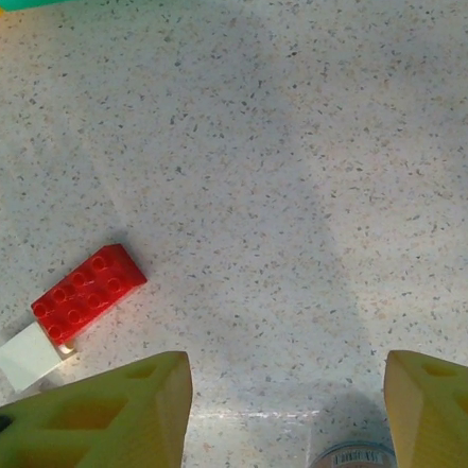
> If this camera image were flipped horizontally once, which side of the white lego @ (28, 357) would the red lego @ (107, 276) be on: right or left?
left
> Want the white lego @ (28, 357) closer to the image centre? Push it from which side, left or right?
left
